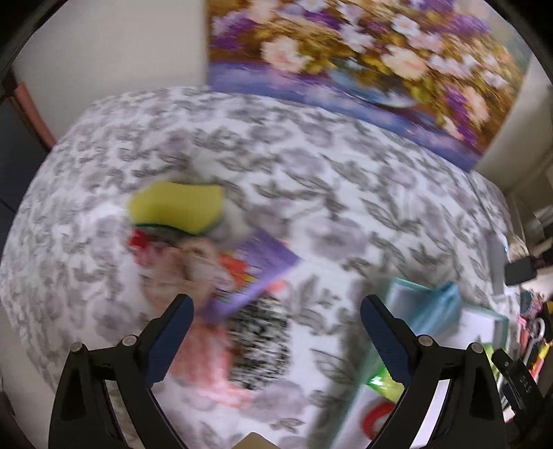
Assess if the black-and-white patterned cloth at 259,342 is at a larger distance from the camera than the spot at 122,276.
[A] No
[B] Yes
A

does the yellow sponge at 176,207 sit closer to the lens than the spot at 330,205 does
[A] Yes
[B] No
A

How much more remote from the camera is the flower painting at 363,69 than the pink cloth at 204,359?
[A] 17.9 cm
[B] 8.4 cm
B

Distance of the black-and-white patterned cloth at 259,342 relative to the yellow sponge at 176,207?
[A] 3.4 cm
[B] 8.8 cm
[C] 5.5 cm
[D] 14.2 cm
D

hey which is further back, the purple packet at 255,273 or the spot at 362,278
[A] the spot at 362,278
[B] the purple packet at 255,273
A

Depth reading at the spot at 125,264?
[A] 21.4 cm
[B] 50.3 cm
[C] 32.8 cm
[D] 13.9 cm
A

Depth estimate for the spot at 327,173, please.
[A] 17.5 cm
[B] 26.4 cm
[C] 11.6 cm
B

